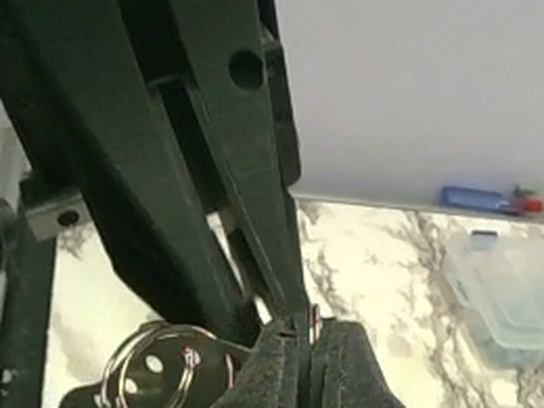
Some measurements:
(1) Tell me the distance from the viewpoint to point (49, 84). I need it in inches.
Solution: 7.0 in.
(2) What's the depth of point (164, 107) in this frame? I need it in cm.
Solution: It's about 18.5 cm away.
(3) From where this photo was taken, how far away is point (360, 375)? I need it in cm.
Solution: Point (360, 375) sits about 11.0 cm away.
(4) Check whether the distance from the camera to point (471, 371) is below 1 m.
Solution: Yes
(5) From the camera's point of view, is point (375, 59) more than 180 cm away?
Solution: No
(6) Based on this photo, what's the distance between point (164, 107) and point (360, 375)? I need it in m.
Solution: Straight line: 0.093 m.
